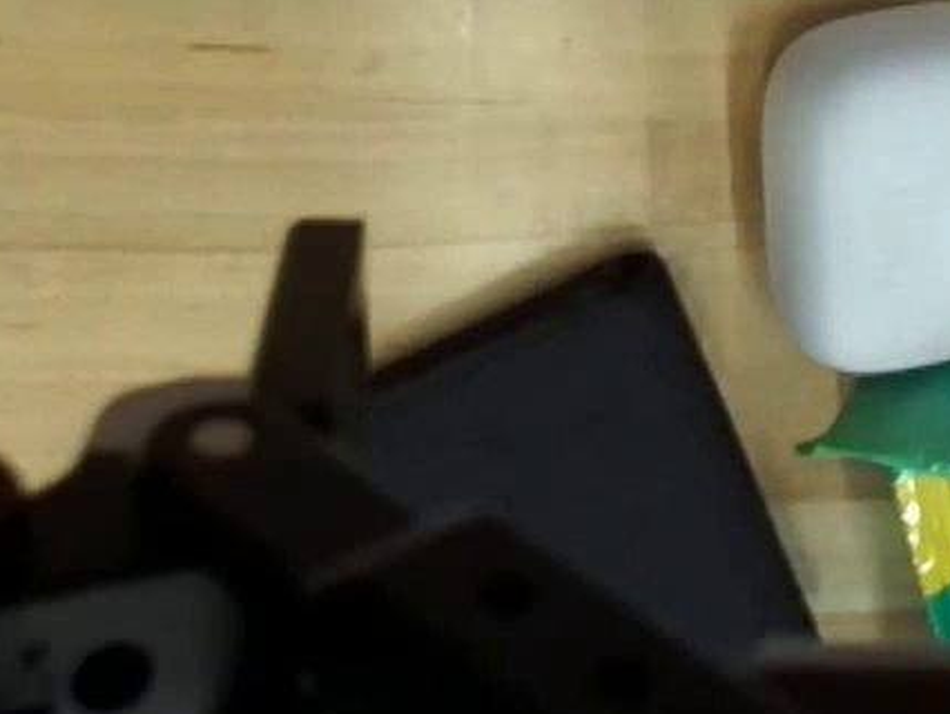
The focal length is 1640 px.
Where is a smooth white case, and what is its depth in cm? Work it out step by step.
Position in the image: (906, 94)
Edges: (903, 10), (917, 365)
Span in the image = sqrt((917 - 903)^2 + (365 - 10)^2) = 355 px
Real span ≈ 6.1 cm
Distance from the camera = focal length * real span / span in the image = 1640 * 6.1 / 355 = 28.2 cm
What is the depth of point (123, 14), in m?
0.258
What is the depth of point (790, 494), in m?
0.317
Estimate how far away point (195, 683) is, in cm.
11.4
